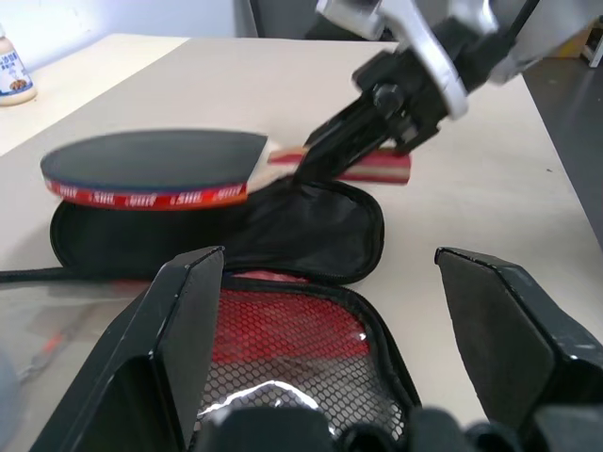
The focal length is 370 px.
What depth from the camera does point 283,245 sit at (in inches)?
11.05

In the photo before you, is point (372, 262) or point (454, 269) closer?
point (454, 269)

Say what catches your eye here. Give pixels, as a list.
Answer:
- paddle (156, 169)

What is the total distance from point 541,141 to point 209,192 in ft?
1.175

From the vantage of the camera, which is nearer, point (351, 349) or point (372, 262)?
point (351, 349)

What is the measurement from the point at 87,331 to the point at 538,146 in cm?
43.9

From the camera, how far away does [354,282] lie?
0.246 meters

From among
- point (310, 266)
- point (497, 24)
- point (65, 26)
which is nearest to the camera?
point (497, 24)

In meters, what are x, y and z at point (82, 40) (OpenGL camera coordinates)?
(-0.449, 0.388, -0.752)

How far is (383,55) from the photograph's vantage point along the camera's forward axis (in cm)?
22.0

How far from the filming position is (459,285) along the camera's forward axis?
0.092 meters

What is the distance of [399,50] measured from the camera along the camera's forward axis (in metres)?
0.214

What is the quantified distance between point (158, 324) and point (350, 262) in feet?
0.684

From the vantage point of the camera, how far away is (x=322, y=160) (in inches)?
9.25

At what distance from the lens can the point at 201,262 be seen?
0.273ft

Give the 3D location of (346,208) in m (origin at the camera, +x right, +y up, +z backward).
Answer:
(0.038, 0.017, -0.311)

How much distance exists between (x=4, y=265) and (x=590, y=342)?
358 mm

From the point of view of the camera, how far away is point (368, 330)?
0.220 m
